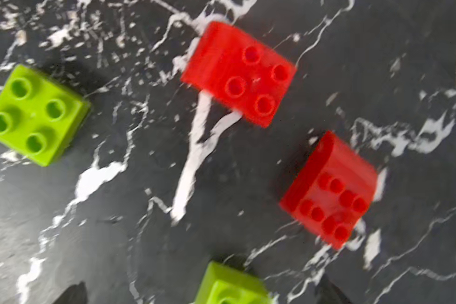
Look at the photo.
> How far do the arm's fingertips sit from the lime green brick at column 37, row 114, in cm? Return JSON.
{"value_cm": 10.1}
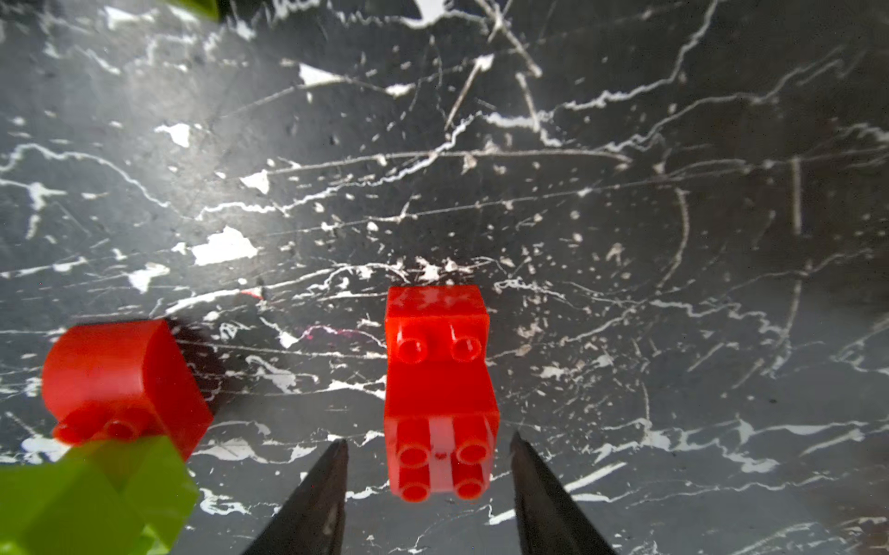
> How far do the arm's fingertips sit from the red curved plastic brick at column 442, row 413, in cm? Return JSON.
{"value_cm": 2.0}
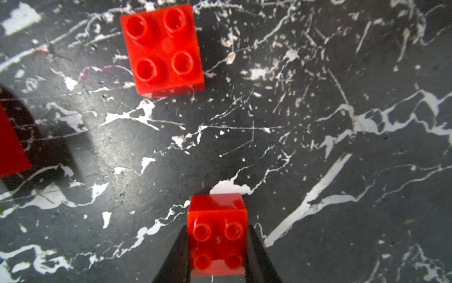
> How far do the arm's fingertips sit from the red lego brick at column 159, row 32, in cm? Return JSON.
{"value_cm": 10.3}
